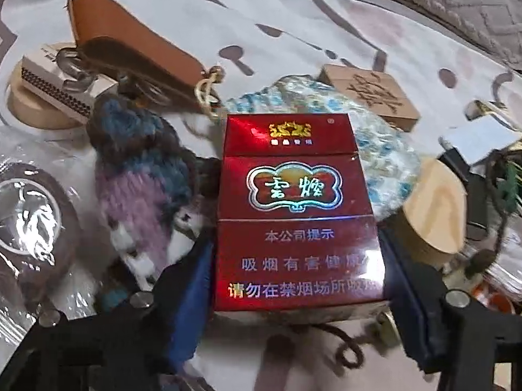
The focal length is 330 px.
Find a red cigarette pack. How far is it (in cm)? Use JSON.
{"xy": [298, 229], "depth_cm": 9.9}
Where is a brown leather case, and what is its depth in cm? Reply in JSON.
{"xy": [112, 42], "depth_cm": 12.5}
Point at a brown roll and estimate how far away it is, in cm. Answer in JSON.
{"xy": [22, 229], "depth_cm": 7.7}
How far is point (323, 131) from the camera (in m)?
0.13
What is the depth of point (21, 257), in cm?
7.1
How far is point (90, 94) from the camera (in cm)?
12.2
